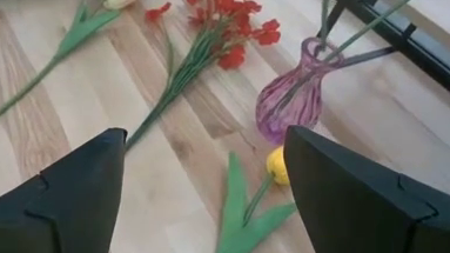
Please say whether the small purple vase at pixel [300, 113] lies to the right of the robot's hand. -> Yes.
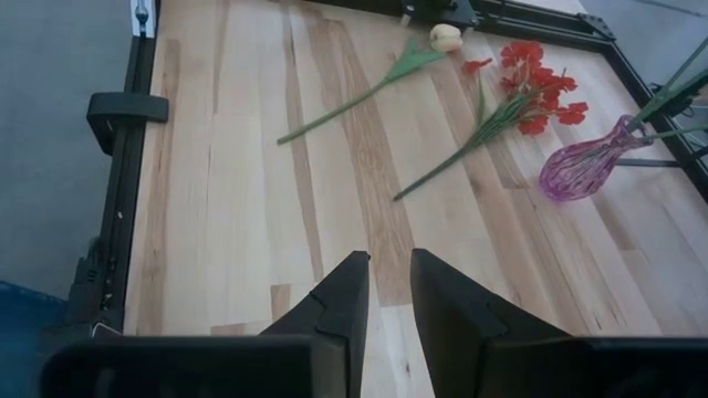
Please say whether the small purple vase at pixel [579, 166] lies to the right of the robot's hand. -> Yes.
